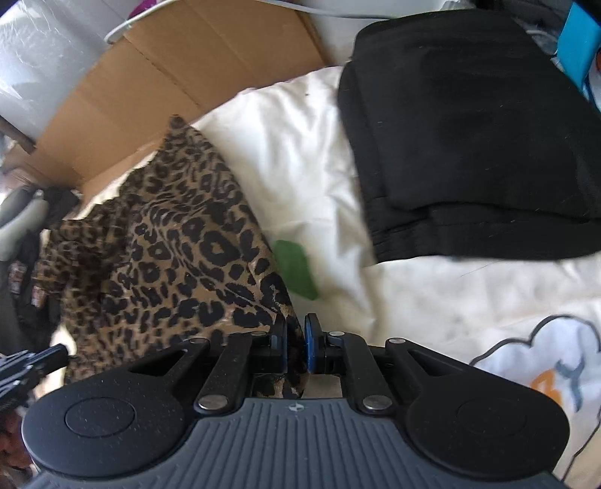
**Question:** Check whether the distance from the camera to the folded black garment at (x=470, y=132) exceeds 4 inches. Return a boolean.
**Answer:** True

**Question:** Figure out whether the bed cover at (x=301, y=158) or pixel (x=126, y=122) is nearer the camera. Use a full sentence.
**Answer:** Of pixel (x=126, y=122) and the bed cover at (x=301, y=158), the lower depth value goes to the bed cover at (x=301, y=158).

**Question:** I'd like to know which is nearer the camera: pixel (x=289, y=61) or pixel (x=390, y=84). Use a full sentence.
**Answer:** Of pixel (x=390, y=84) and pixel (x=289, y=61), the one nearer the lens is pixel (x=390, y=84).

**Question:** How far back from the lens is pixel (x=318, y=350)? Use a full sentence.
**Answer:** Along the camera's viewing axis, pixel (x=318, y=350) is 3.7 inches out.

